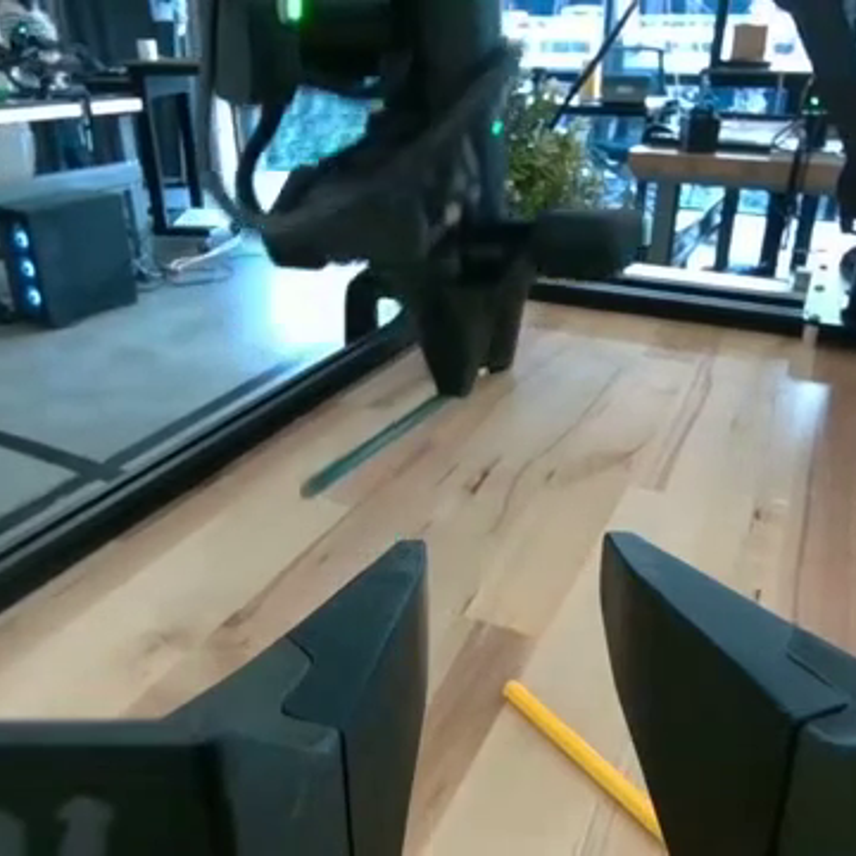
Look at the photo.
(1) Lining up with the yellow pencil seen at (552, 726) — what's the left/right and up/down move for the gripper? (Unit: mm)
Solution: Right 32 millimetres, down 147 millimetres.
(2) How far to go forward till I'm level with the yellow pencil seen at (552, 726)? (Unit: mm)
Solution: 140 millimetres.
